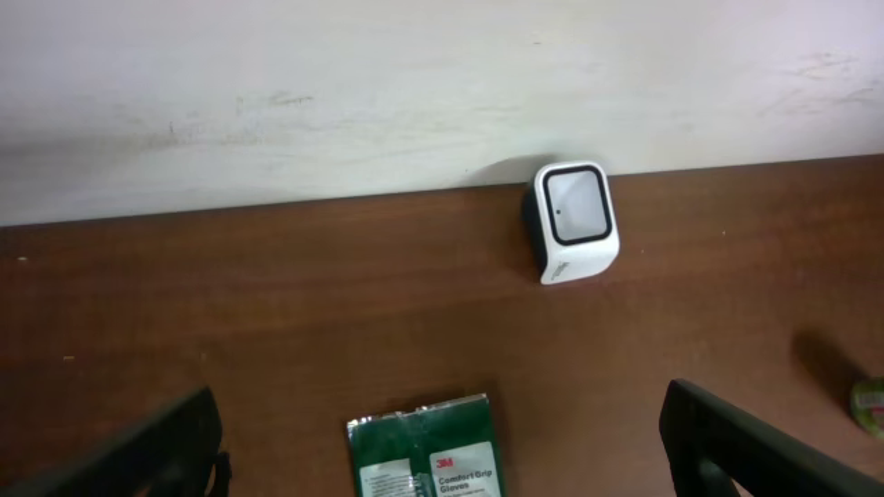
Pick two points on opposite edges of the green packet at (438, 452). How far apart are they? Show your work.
Physical size ≈ 14.3 cm
Endpoints: (352, 465), (497, 444)
Size in the image = √((497 - 352)² + (465 - 444)²) = 147 px
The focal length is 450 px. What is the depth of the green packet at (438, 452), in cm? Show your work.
Depth = focal length · physical size / size in the image = 450 · 14.3 / 147 = 43.8 cm
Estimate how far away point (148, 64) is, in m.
0.330
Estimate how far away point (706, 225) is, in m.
0.606
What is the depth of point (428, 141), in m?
0.478
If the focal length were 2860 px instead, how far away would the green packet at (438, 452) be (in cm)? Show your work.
Depth = focal length · physical size / size in the image = 2860 · 14.3 / 147 = 278.2 cm
